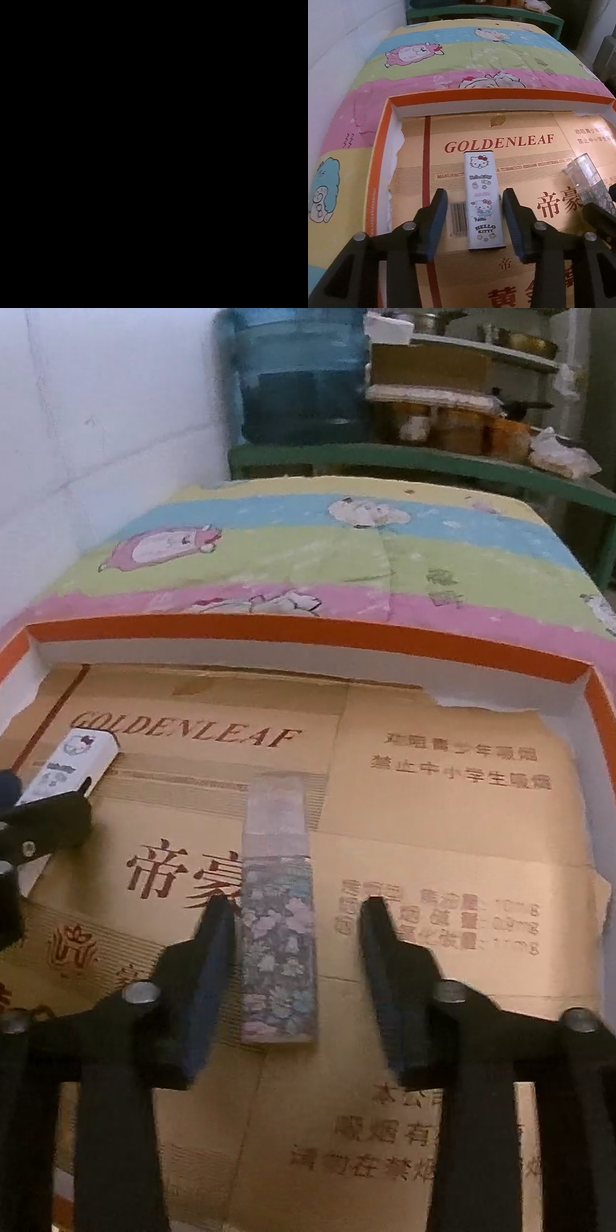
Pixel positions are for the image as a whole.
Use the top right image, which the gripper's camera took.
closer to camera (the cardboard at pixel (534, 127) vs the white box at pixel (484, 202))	white box
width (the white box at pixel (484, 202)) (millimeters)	23
